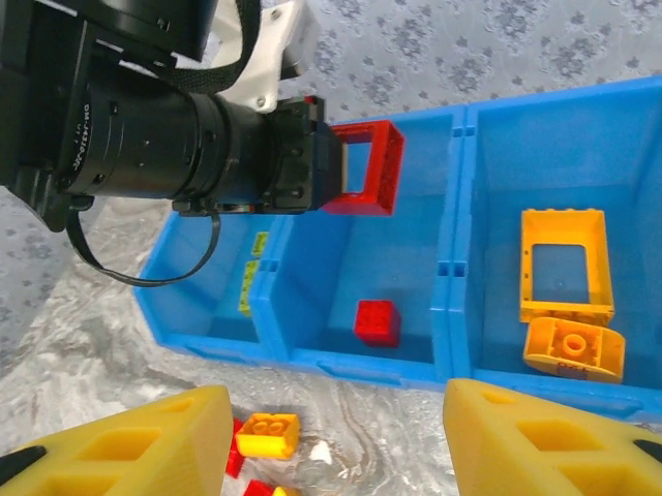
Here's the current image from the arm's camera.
Operator: Suppose the picture is rotated 360 degrees. Which side of the gripper would the red studs-up brick near (x=378, y=317) then be on, left or right? Return JSON.
Robot: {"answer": "right"}
Operator: If one sentence says the bright blue bin near (x=577, y=149) is not left of centre and another says the bright blue bin near (x=577, y=149) is not right of centre, which sentence is wrong, the second or the first? Return JSON.
Robot: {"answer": "the second"}
Operator: If only the left half of the picture were blacked out, would the bright blue bin near (x=577, y=149) be mostly blacked out too? Return JSON.
Robot: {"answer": "no"}
